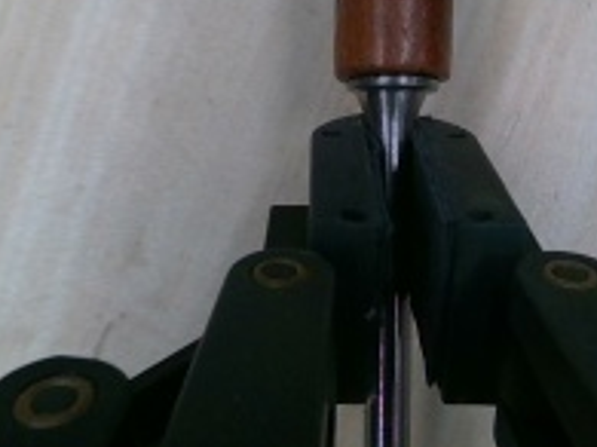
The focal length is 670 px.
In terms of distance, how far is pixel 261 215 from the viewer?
0.123 meters

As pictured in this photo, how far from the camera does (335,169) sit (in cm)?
9.3

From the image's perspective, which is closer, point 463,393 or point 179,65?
point 463,393

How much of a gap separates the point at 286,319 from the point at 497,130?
0.219ft

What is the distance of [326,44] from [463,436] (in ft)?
0.246

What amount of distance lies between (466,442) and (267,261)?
62 mm

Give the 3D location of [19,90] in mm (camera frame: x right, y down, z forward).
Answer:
(-53, -26, 129)

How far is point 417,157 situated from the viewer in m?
0.093

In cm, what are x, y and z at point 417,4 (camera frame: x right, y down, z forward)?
(1.7, -3.1, 8.9)

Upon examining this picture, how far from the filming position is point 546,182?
4.58 inches

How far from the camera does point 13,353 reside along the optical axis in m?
0.129

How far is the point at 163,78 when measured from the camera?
0.125 meters

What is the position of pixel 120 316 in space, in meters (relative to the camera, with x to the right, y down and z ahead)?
(-0.032, 0.017, 0.126)

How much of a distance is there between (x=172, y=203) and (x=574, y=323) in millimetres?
79

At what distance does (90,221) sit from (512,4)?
0.290ft

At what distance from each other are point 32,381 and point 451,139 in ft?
0.206

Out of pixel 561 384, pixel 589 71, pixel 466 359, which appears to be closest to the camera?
pixel 561 384

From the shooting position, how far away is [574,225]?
0.116 meters

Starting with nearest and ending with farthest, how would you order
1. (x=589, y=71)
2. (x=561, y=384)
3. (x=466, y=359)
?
(x=561, y=384) → (x=466, y=359) → (x=589, y=71)

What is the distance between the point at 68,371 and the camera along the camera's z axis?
66 millimetres

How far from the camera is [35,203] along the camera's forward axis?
0.421ft

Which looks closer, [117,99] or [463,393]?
[463,393]

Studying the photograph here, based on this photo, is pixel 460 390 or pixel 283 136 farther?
pixel 283 136
